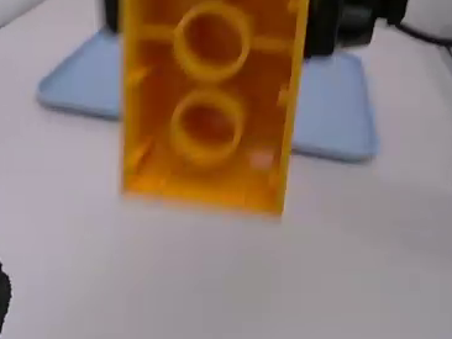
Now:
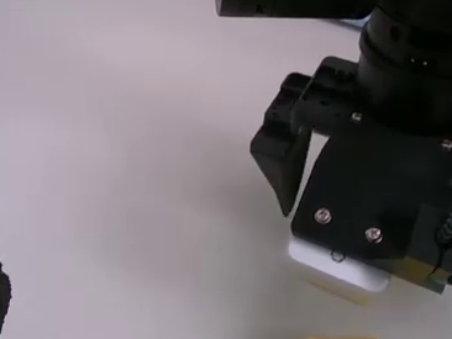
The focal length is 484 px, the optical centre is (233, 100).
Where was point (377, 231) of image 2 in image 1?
moved
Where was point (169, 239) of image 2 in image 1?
out of view
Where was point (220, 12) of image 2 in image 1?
moved
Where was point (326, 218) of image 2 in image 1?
moved
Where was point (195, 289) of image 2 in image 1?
out of view
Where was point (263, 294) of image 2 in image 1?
out of view
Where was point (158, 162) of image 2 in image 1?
out of view
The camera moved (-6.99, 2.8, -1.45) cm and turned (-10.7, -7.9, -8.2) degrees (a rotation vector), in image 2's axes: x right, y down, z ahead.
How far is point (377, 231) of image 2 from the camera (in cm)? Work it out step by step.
Match in image 1: it moved, so can't triangulate
Estimated depth ≈ 18.3 cm
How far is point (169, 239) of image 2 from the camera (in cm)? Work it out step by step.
Match in image 1: out of view, so can't triangulate
Estimated depth ≈ 29.6 cm
